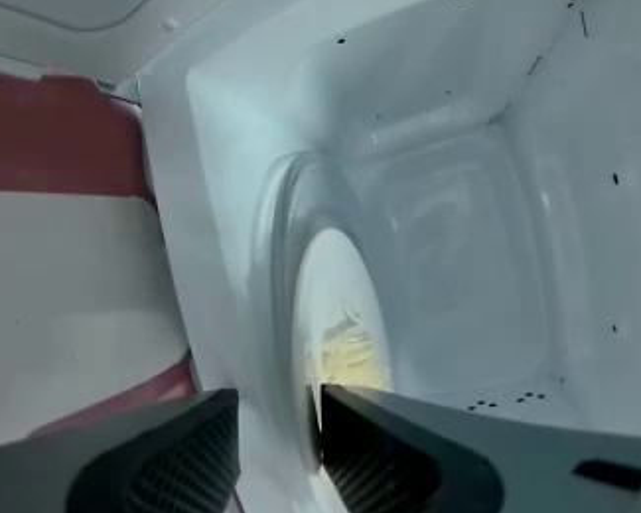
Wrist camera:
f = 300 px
The camera's distance to pixel 279,121 comes out to 16.0 cm.
The 3D distance between pixel 241,233 and pixel 20,192 comes to 8.1 cm.
The camera's distance to pixel 10,194 comes out to 6.5 cm.
When pixel 346,145 and pixel 466,8 are compared by distance to the camera, the closer is pixel 466,8.
For pixel 20,192 versus pixel 267,216, closer to the camera is pixel 20,192.
The distance between the lens and pixel 241,233 is 10.9 cm.
